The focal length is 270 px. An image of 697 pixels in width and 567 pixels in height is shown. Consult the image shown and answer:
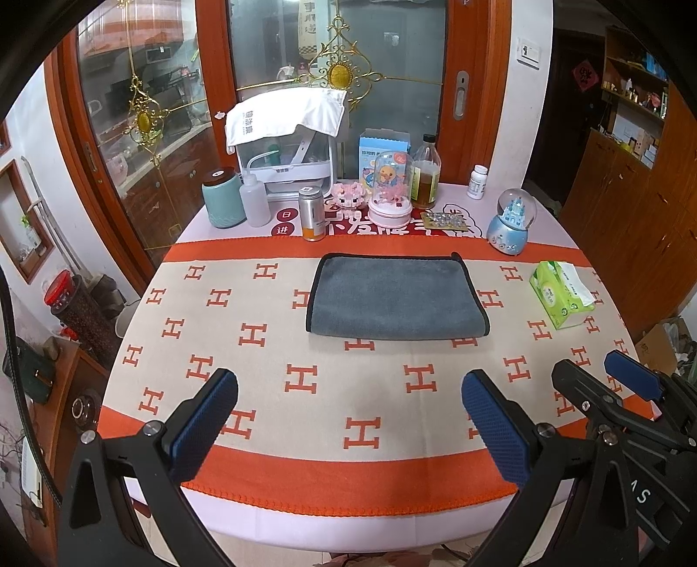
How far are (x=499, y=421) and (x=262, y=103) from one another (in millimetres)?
712

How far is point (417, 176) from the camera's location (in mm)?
602

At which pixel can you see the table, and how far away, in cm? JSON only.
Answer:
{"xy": [305, 436], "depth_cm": 32.1}

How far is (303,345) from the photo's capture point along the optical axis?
415 mm

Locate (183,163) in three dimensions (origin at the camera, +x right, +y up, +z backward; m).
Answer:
(-0.602, 0.486, -0.764)

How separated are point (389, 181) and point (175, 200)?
87.0 cm

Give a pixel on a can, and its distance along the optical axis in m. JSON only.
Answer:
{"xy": [312, 214], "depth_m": 0.534}

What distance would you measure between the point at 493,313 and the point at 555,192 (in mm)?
3060

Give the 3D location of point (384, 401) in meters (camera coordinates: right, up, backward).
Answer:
(0.052, -0.147, -0.354)

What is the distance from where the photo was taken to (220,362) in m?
0.39

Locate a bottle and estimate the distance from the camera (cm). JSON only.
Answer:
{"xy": [426, 172], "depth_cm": 58.9}

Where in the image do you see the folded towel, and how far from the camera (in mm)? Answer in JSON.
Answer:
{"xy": [394, 299], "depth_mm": 456}

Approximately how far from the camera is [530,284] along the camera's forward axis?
1.610ft

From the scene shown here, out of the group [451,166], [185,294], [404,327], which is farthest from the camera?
[451,166]

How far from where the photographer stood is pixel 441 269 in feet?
1.64

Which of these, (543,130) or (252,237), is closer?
(252,237)

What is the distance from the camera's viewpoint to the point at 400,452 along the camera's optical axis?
0.998ft

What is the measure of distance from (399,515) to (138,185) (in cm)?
131.0

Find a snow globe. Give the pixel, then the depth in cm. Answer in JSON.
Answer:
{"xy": [512, 227], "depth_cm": 50.2}

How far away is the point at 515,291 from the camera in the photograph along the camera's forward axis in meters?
0.48

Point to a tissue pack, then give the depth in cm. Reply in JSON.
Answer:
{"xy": [560, 292], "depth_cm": 39.7}

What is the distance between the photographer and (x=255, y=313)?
455mm

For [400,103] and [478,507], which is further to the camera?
[400,103]
